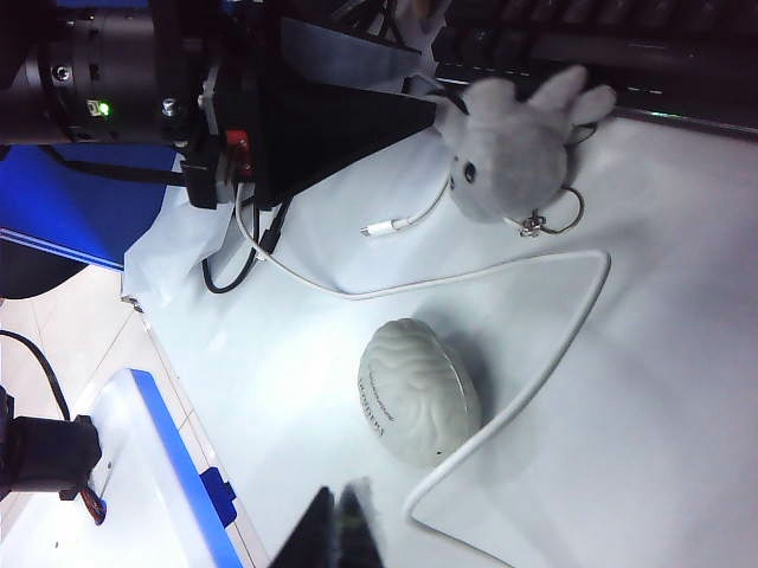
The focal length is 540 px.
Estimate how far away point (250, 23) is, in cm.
24.6
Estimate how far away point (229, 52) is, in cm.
19.7
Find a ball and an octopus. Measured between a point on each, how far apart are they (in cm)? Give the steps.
Ball: at (416, 391), depth ≈ 24.1 cm
Octopus: at (515, 142), depth ≈ 24.3 cm
Difference in the image plane ≈ 12.1 cm
Depth difference = 24.3 - 24.1 = 0.2 cm
Distance = √(difference in the image plane² + depth difference²) = √(12.1² + 0.2²) = 12.1 cm
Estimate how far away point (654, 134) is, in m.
0.255
